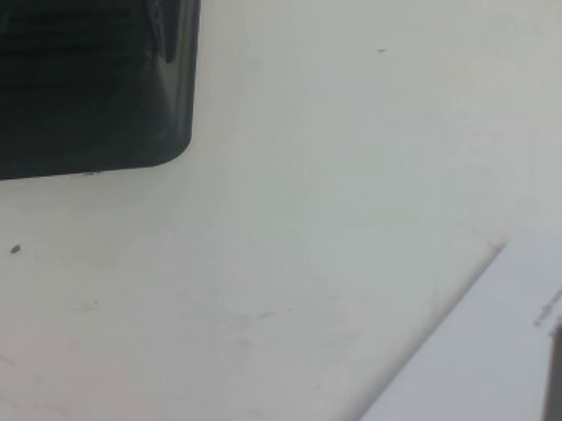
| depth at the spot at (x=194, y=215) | 33.9 cm |
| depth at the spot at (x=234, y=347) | 28.9 cm |
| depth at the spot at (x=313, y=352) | 28.5 cm |
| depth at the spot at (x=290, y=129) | 37.5 cm |
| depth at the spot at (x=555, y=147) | 35.4 cm |
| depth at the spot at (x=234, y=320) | 29.8 cm |
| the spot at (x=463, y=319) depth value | 28.6 cm |
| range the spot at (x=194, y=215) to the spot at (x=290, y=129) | 6.2 cm |
